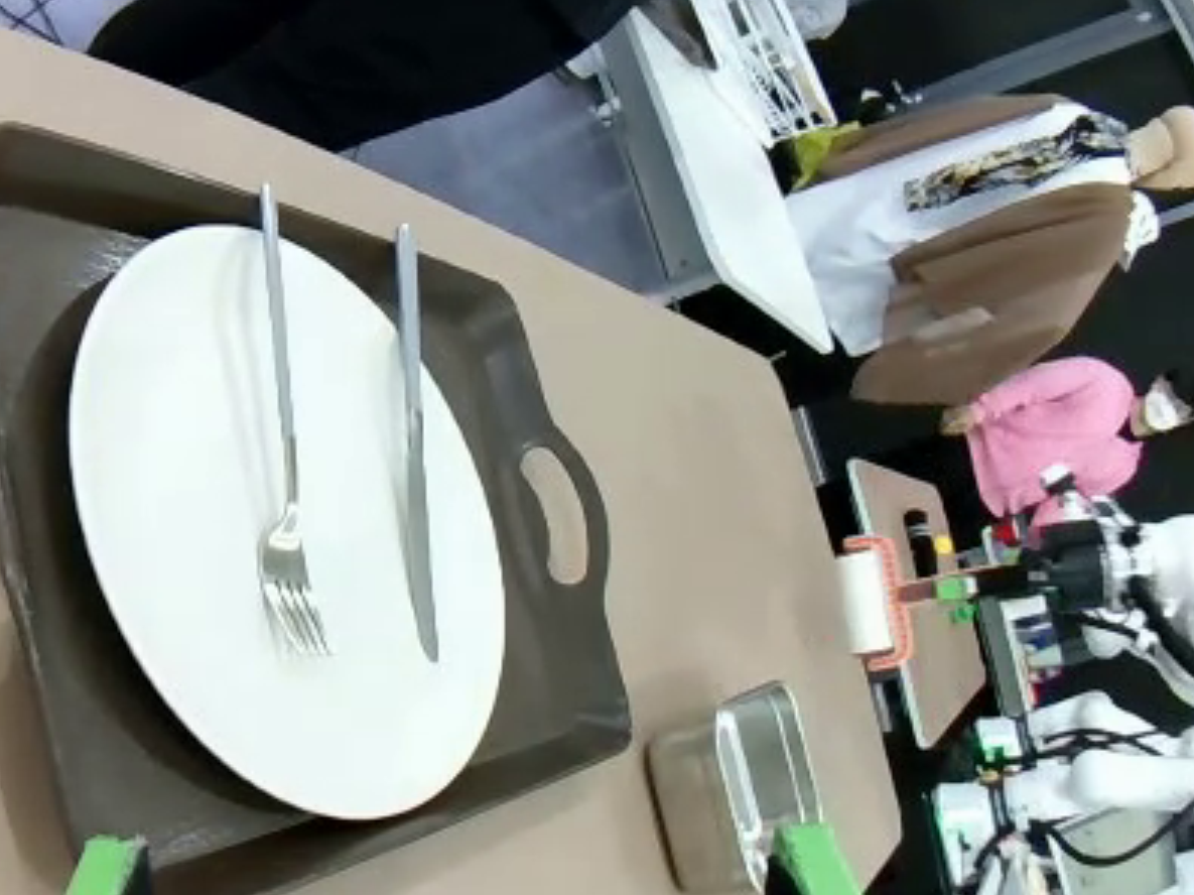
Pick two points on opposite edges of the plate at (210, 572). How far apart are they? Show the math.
Physical size ≈ 24.9 cm
Opposite edges: (153, 242), (419, 803)
Size in pixels = √((419 - 153)² + (803 - 242)²) = 621 px
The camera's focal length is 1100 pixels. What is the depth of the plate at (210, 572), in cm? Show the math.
Distance = focal length · physical size / size in pixels = 1100 · 24.9 / 621 = 44.1 cm
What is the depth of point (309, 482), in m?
0.463
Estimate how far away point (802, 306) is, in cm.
161.5
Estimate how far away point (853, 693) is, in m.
1.155
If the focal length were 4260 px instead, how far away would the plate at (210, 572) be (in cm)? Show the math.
Distance = focal length · physical size / size in pixels = 4260 · 24.9 / 621 = 170.8 cm
